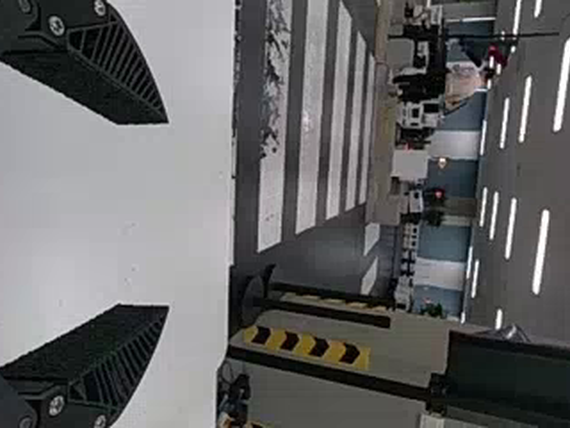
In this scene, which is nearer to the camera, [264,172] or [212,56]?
[212,56]

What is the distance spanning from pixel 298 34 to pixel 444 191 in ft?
32.936

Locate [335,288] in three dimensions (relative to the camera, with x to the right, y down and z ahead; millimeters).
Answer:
(649, 940, 4901)

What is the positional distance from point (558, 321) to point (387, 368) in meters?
3.690

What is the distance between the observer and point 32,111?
316 mm

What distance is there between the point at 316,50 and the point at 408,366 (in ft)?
8.395

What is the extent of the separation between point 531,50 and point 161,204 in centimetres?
908.0

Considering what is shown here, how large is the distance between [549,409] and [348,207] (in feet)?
12.829

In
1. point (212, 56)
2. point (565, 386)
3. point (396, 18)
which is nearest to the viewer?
point (212, 56)

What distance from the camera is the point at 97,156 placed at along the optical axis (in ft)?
1.239

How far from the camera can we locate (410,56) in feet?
20.530

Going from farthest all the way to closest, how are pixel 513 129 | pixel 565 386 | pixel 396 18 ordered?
pixel 513 129 → pixel 396 18 → pixel 565 386

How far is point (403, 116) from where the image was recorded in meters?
8.673

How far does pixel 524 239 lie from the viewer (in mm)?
6639

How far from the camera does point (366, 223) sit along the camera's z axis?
6.616 meters

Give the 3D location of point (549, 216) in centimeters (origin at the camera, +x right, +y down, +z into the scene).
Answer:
(379.0, 3.8, 534.3)

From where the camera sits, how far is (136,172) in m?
0.428

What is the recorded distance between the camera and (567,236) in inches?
180.82

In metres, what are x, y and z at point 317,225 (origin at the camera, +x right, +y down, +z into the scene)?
(0.332, 0.115, 3.850)

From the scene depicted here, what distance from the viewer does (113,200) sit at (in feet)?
1.316

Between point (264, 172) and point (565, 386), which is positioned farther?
point (264, 172)

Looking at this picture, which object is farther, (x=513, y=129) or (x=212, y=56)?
(x=513, y=129)

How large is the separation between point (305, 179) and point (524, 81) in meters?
6.860
